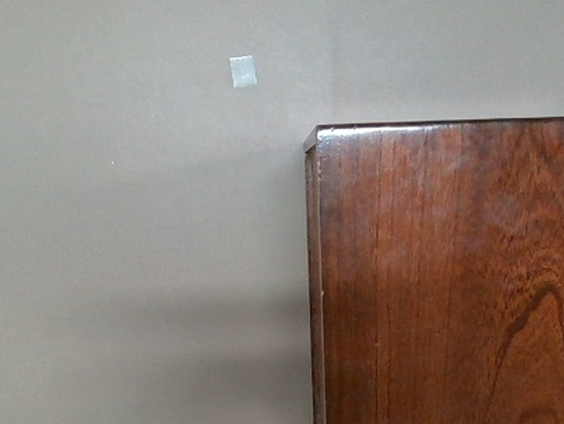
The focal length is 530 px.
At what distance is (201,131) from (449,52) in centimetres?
26.9

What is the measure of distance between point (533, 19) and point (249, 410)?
1.681 feet

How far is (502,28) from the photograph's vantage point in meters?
0.557

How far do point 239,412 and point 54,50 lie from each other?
0.434 m

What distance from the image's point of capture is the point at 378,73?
0.558 meters

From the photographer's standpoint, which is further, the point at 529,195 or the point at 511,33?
the point at 511,33

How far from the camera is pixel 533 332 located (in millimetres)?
368

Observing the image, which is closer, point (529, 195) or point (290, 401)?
point (529, 195)

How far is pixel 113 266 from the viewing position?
1.866ft

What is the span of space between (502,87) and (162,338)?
449 mm

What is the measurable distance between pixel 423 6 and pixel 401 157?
0.884 ft

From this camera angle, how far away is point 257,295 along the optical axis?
22.56 inches

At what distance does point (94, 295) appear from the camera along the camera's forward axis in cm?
57.1

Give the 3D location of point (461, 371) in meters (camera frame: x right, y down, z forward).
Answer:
(0.127, 0.112, 0.369)

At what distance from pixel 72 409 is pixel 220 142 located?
341 millimetres

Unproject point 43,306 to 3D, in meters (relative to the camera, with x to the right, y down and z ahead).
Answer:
(-0.261, 0.104, 0.571)

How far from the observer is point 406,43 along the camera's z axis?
55.7 cm

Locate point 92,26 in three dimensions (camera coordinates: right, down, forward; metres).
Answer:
(-0.194, -0.189, 0.551)

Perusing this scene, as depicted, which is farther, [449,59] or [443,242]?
[449,59]

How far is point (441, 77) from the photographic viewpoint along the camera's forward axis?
559 mm

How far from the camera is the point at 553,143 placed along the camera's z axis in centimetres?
35.8
